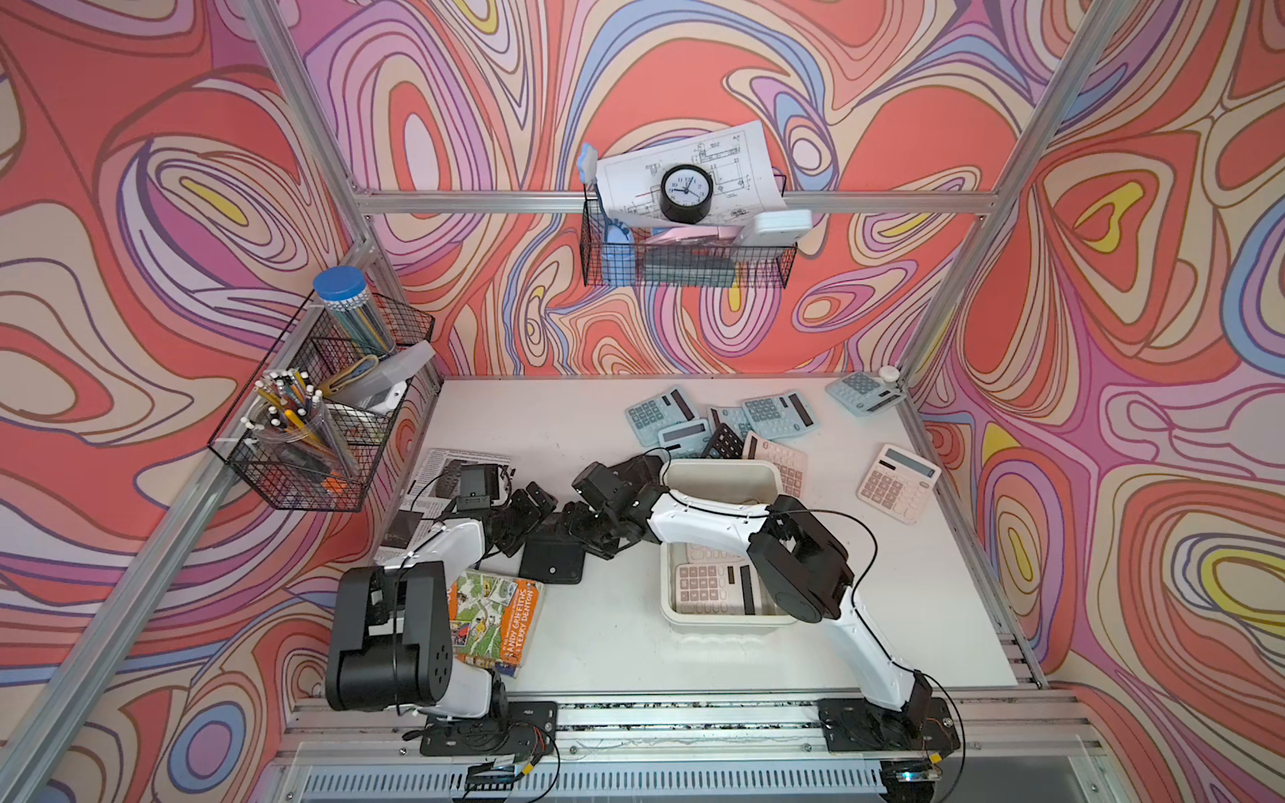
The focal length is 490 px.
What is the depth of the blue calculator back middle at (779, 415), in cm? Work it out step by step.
Edge pixels: (749, 422), (809, 408)
Real size ~ 14.6 cm
Size in pixels = sqrt((809 - 749)**2 + (422 - 408)**2) = 62 px
Depth = focal length * real size / size in pixels = 490 * 14.6 / 62 = 115.4 cm
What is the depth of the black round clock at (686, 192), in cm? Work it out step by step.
Edge pixels: (660, 192), (713, 192)
Real size ~ 8.6 cm
Size in pixels = 713 - 660 = 53 px
Depth = focal length * real size / size in pixels = 490 * 8.6 / 53 = 79.5 cm
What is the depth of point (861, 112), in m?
0.82
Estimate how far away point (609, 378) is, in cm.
126.8
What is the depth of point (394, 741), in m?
0.74
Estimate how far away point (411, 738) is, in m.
0.72
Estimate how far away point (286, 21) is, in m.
0.71
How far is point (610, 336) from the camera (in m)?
1.18
